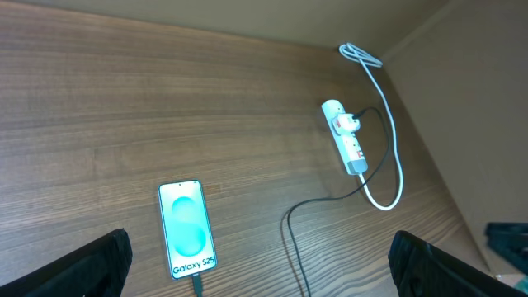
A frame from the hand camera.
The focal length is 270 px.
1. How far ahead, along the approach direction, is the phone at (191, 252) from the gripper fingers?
about 0.228 m
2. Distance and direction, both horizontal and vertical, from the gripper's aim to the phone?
0.112 m to the left, 0.252 m down
